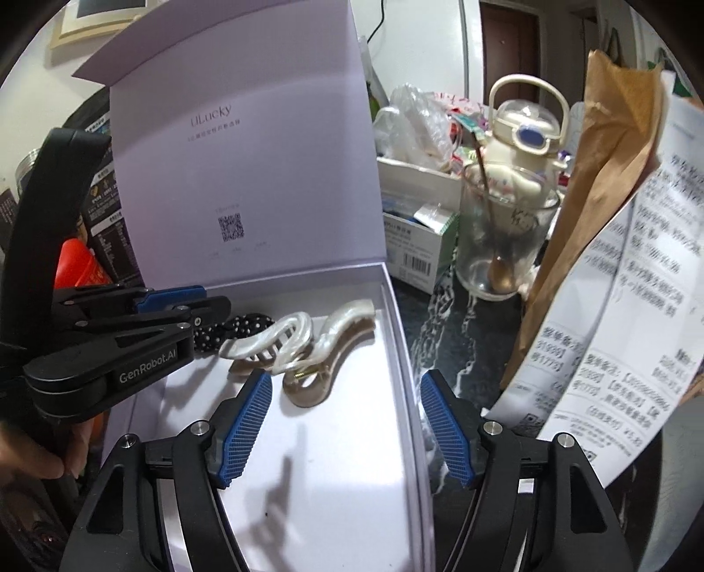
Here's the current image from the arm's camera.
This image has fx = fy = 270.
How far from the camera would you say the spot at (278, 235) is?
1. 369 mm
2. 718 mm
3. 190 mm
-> 3.
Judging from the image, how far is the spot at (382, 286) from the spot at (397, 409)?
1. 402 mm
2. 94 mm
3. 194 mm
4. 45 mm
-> 2.
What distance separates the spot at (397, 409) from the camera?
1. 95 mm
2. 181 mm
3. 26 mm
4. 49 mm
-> 2.
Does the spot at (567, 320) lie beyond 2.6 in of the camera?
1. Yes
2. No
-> 1.
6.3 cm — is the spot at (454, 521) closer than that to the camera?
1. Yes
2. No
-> 2.
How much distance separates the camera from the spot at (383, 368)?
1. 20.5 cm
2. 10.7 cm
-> 1.
